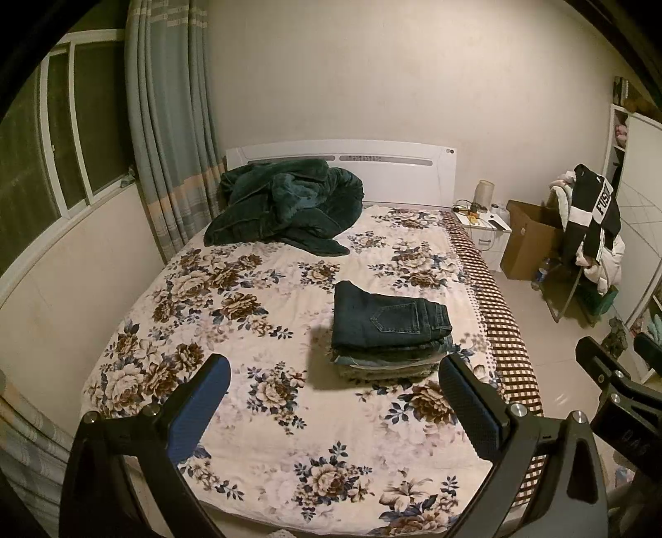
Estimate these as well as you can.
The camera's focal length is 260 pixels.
**Find any folded pants. Give the pixel, then the depth in cm.**
(x=388, y=324), 60.9 cm

**Which is more close to camera, the spot at pixel (x=390, y=431) or the spot at pixel (x=330, y=248)?**
spot at pixel (x=390, y=431)

**Is the spot at pixel (x=178, y=212) or the spot at pixel (x=121, y=293) the nearer one?**
spot at pixel (x=121, y=293)

